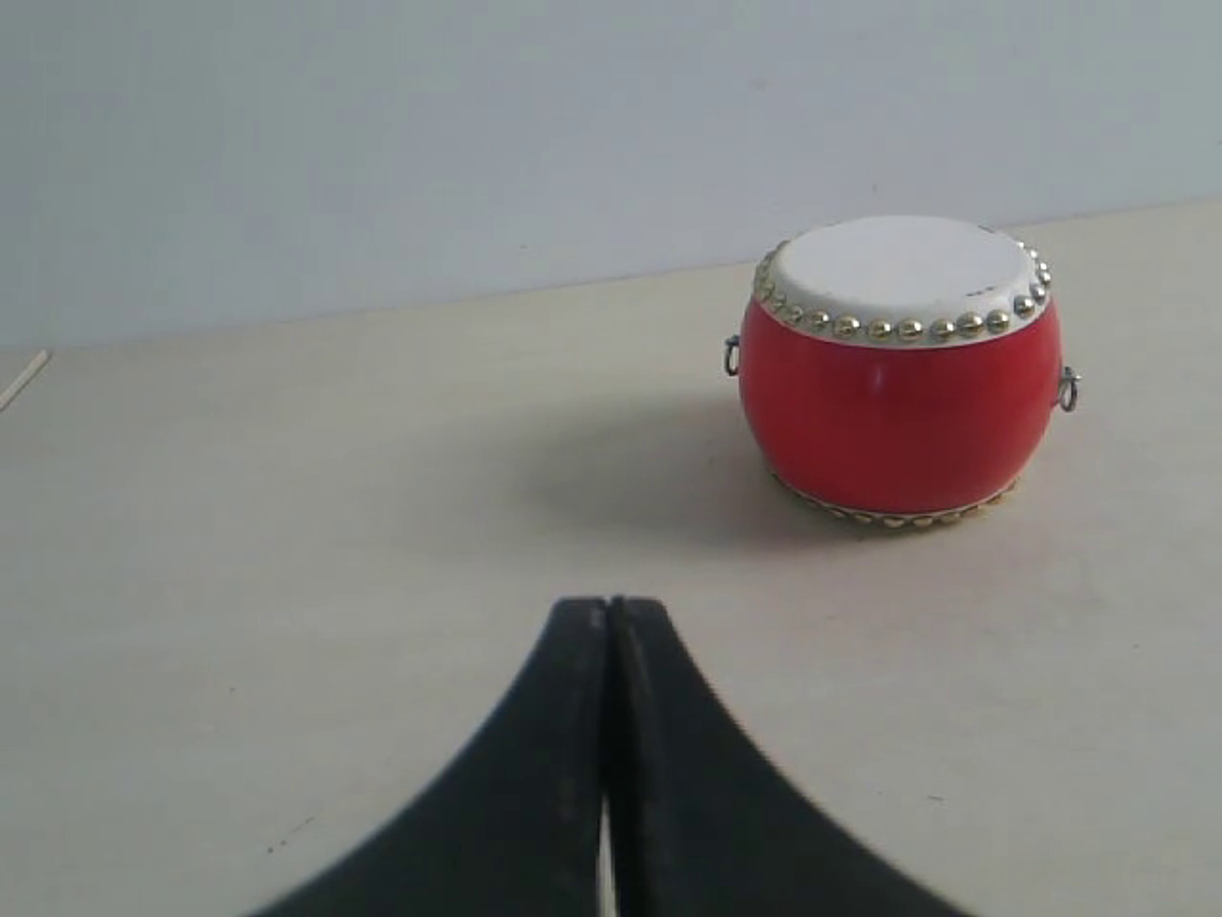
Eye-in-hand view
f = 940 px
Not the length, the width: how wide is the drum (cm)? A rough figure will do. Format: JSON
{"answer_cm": 13}

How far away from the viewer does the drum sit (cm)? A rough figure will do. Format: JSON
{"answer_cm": 37}

